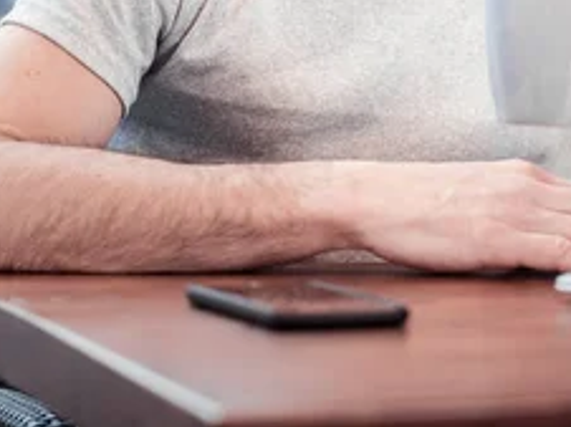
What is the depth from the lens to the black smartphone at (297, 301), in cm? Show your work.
Opposite edges: (189, 304), (405, 305)
Actual size parallel to the image plane ≈ 9.8 cm
Apparent size = √((405 - 189)² + (305 - 304)²) = 216 px
Focal length ≈ 1950 px
Distance from the camera = focal length · actual size / apparent size = 1950 · 9.8 / 216 = 88.5 cm
